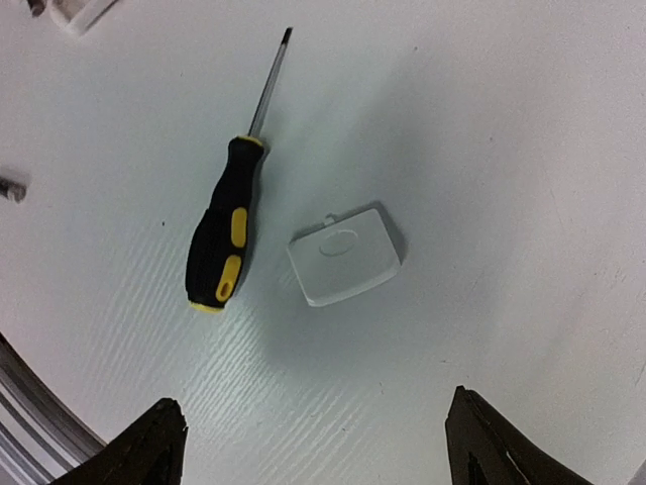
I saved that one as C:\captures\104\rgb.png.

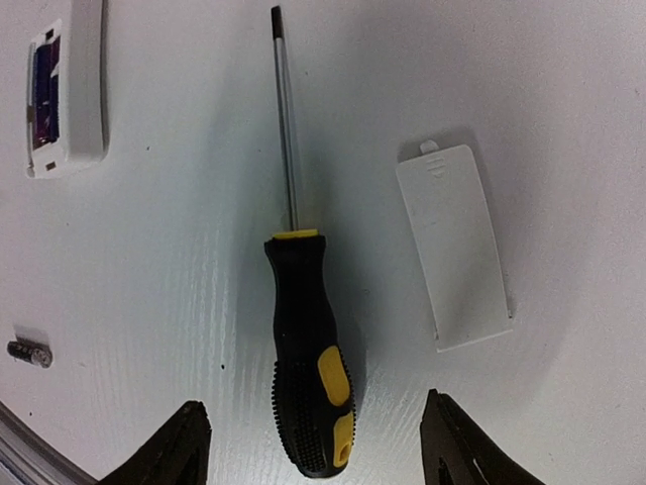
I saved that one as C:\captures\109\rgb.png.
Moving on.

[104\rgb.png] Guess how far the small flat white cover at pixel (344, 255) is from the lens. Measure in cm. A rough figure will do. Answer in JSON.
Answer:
{"result_cm": 17}
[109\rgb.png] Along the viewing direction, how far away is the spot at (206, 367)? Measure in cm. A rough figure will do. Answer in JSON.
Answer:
{"result_cm": 13}
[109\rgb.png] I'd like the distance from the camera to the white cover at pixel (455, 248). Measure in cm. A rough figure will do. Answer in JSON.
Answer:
{"result_cm": 10}
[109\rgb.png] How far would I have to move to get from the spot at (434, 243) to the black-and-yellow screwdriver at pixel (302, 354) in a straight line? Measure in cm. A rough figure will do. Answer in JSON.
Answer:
{"result_cm": 5}
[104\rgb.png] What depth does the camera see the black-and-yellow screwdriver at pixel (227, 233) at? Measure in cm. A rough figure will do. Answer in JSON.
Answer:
{"result_cm": 15}
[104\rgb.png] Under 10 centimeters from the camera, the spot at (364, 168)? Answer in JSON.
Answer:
{"result": false}
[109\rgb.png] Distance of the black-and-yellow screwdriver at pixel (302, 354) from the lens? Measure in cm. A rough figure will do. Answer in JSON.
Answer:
{"result_cm": 10}
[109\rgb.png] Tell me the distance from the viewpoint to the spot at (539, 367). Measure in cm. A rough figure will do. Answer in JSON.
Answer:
{"result_cm": 10}
